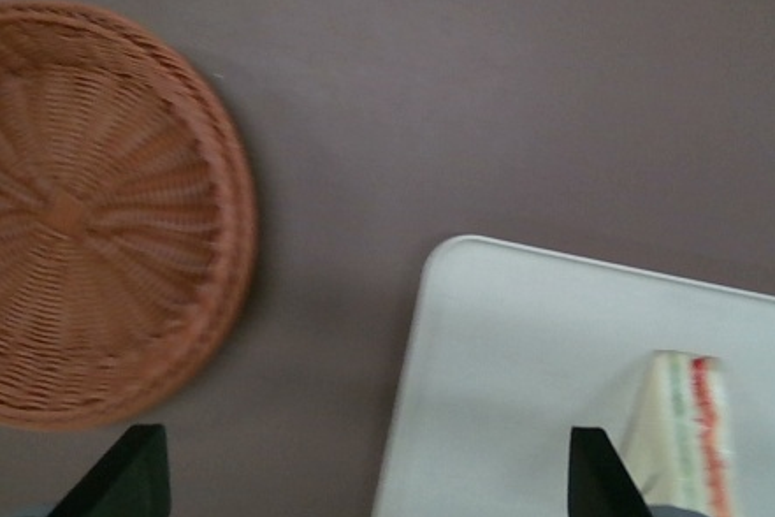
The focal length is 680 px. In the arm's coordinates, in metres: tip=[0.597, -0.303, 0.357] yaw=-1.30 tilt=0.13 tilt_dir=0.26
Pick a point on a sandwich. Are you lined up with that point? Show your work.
Sandwich: at (693, 445)
Where the gripper would land: (406, 267)
Error right in the picture ≈ 0.198 m
Error up in the picture ≈ -0.121 m
Picture right, in the arm's axes = (cos(yaw), sin(yaw)) = (cos(-1.30), sin(-1.30)) = (0.267, -0.964)
Picture up, in the arm's axes = (-sin(yaw), cos(yaw)) = (0.964, 0.267)
Move = error right × picture right + error up × picture up = 0.198 × (0.267, -0.964) + (-0.121) × (0.964, 0.267) = (-0.064, -0.223) m
New position = tip + move = (0.597, -0.303) + (-0.064, -0.223) = (0.533, -0.526) m
Distance to move = √((-0.064)² + (-0.223)²) = 0.232 m
Lined up (within 0.02 m)? 0.232 ≥ 0.02, so no
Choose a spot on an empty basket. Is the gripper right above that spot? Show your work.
Empty basket: at (43, 208)
Where the gripper would land: (406, 267)
Error right in the picture ≈ -0.268 m
Error up in the picture ≈ 0.048 m
Picture right, in the arm's axes = (cos(yaw), sin(yaw)) = (cos(-1.30), sin(-1.30)) = (0.267, -0.964)
Picture up, in the arm's axes = (-sin(yaw), cos(yaw)) = (0.964, 0.267)
Move = error right × picture right + error up × picture up = -0.268 × (0.267, -0.964) + 0.048 × (0.964, 0.267) = (-0.025, 0.271) m
New position = tip + move = (0.597, -0.303) + (-0.025, 0.271) = (0.572, -0.032) m
Distance to move = √((-0.025)² + 0.271²) = 0.272 m
Lined up (within 0.02 m)? 0.272 ≥ 0.02, so no
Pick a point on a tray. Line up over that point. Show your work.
Tray: at (524, 401)
Where the gripper would land: (406, 267)
Error right in the picture ≈ 0.089 m
Error up in the picture ≈ -0.106 m
Picture right, in the arm's axes = (cos(yaw), sin(yaw)) = (cos(-1.30), sin(-1.30)) = (0.267, -0.964)
Picture up, in the arm's axes = (-sin(yaw), cos(yaw)) = (0.964, 0.267)
Move = error right × picture right + error up × picture up = 0.089 × (0.267, -0.964) + (-0.106) × (0.964, 0.267) = (-0.078, -0.114) m
New position = tip + move = (0.597, -0.303) + (-0.078, -0.114) = (0.519, -0.417) m
Distance to move = √((-0.078)² + (-0.114)²) = 0.138 m
Lined up already (within 0.02 m)? 0.138 ≥ 0.02, so no
